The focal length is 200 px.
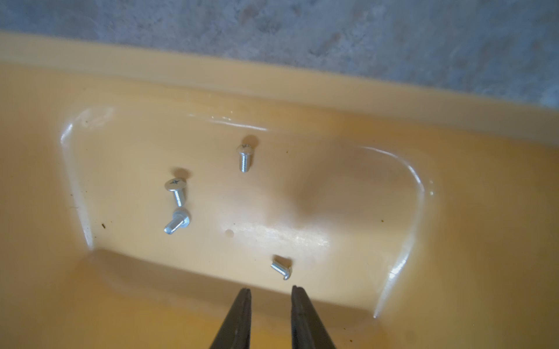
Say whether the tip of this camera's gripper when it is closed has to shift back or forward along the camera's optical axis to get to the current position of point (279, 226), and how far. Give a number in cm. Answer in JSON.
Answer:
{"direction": "forward", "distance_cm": 2.7}

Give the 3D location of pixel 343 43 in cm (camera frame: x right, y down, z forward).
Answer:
(3.3, -6.0, 8.9)

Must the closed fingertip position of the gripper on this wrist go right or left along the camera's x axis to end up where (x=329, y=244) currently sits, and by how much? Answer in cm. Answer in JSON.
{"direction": "right", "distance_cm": 3.5}

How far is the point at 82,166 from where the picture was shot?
0.420ft

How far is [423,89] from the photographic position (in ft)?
0.297

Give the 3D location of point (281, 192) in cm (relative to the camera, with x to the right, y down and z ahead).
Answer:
(0.6, 0.4, 11.4)

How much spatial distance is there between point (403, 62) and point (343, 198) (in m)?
0.065

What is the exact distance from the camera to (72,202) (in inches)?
5.51

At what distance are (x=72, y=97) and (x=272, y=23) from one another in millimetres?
115

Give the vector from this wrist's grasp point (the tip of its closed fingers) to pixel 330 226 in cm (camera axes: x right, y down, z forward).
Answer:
(3.4, -2.7, 2.2)

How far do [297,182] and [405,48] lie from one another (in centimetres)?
7.5

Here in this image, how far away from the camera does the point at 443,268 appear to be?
0.096 meters

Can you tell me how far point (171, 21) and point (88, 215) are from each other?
0.449 feet

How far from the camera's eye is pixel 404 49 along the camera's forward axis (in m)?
0.087

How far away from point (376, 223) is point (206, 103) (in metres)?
0.112

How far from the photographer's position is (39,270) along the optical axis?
12.9 cm

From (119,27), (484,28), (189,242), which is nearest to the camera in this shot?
(484,28)

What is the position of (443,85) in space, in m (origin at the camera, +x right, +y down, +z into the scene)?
(0.079, -0.042, 0.089)

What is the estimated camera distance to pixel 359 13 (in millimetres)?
85

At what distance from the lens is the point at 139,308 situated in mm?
156

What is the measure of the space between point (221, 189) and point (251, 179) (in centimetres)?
2.0

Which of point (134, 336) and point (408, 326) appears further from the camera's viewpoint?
point (134, 336)

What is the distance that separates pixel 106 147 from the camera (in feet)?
0.390

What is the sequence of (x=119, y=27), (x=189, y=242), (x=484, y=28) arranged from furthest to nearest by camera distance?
1. (x=189, y=242)
2. (x=119, y=27)
3. (x=484, y=28)

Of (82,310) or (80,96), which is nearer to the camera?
(80,96)

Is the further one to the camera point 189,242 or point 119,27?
point 189,242

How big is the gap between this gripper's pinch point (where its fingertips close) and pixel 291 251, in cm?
3.6
